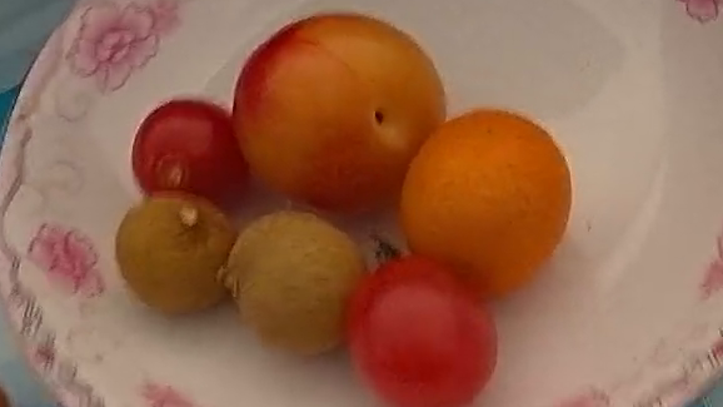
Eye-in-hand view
**Please tell me the depth of the red tomato located at (423, 333) as seen from the camera.**
0.159 m.

**Please tell me the depth of the small greenish-brown fruit located at (292, 272) as seen from the camera.**
0.175 m.

**I'm curious how wide the red tomato located at (423, 333) is.**
0.029 m.

**how far is the red tomato located at (423, 333) from the small greenish-brown fruit located at (292, 272) in real life**
0.030 m.

**Width of the small greenish-brown fruit located at (292, 272) please.**
0.025 m.

